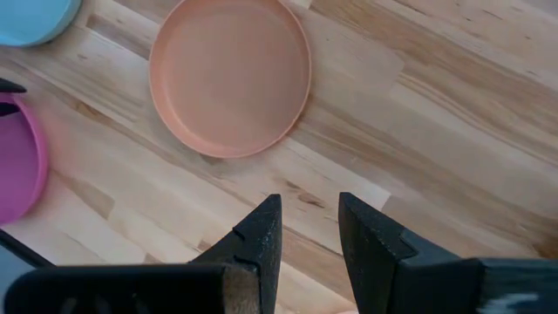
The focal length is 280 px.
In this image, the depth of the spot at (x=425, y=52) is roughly 11.4 inches.
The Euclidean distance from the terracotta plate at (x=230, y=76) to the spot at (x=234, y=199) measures 5.7 inches.
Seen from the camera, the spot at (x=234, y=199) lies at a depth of 13.4 inches.
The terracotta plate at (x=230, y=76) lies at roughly 12.9 inches from the camera.
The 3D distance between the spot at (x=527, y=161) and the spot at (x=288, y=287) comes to 11.4 inches.
